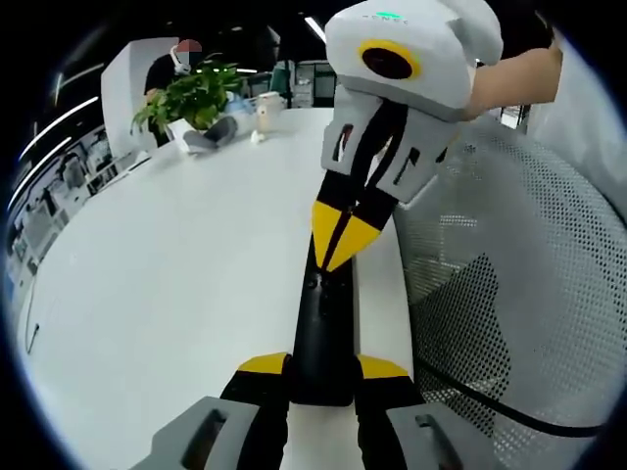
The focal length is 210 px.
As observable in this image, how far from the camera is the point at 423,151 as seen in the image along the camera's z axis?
0.101 meters

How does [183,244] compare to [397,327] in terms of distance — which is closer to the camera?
[397,327]

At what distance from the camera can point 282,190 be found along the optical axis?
0.935 ft

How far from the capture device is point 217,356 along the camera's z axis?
4.82 inches

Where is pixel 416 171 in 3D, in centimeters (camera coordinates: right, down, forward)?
(5.4, -4.8, 10.7)

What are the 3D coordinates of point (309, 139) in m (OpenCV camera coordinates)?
(-0.041, -0.304, 0.491)

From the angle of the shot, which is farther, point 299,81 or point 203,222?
point 299,81

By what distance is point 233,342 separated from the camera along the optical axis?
132 millimetres

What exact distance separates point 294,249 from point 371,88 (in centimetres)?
15.4

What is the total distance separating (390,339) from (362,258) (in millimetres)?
82

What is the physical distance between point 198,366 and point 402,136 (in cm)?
20.9

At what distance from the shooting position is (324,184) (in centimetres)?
13.2

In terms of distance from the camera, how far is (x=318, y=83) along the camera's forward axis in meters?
4.778

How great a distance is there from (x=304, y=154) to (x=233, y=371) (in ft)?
1.337

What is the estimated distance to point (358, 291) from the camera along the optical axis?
166mm

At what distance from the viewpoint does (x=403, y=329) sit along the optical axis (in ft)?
0.460

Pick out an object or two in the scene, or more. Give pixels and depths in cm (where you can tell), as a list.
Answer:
- potted plant (191, 98)
- white table (147, 274): 17.1 cm
- slim black remote control (324, 328): 12.8 cm
- black cable (508, 412)
- paper cup (270, 111): 48.9 cm
